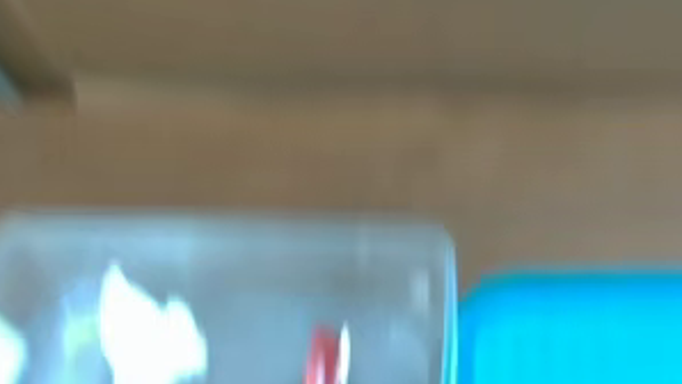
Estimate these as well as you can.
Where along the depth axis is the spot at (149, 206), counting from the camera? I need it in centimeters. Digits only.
64.2
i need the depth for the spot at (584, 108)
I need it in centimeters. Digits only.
62.2
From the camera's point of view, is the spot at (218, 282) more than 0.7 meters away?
Nope
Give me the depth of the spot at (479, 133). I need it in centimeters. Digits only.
62.5
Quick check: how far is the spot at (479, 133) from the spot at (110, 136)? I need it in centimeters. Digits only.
34.5
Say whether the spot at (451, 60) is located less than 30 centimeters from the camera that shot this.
Nope
